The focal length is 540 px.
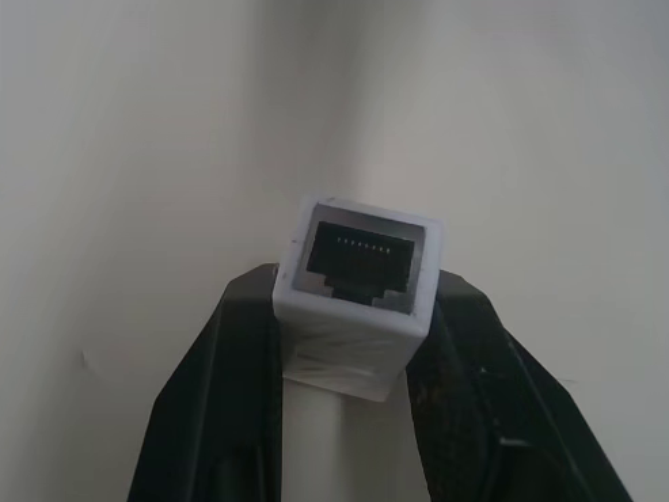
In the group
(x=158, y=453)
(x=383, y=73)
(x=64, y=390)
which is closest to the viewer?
(x=158, y=453)

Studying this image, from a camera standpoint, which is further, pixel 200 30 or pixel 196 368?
pixel 200 30

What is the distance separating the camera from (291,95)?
0.412 feet

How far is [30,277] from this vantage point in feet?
0.339

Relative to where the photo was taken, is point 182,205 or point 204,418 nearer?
point 204,418

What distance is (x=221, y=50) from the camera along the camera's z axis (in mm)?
128

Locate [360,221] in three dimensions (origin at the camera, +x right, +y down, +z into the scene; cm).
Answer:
(0.4, -0.4, 7.7)

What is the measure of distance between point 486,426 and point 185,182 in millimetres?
79

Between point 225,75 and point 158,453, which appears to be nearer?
point 158,453

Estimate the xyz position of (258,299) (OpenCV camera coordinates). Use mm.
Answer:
(-11, 7, 79)

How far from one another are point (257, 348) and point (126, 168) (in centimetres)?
6.4

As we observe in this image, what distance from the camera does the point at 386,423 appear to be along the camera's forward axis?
9.9cm

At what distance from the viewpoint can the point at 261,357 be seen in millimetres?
68

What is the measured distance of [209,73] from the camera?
0.125 m

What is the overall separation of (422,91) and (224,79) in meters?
0.048

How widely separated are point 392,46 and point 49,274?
0.096 metres

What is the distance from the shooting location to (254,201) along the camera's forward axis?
11.4 centimetres

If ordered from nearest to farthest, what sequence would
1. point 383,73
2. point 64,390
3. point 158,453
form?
point 158,453, point 64,390, point 383,73

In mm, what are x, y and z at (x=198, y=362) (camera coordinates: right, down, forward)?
(-17, 14, 68)

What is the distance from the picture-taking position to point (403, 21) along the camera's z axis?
0.138 meters

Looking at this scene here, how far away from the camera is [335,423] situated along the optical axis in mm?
98

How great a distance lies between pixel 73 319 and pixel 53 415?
0.059ft

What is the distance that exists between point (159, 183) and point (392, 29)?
2.81 inches
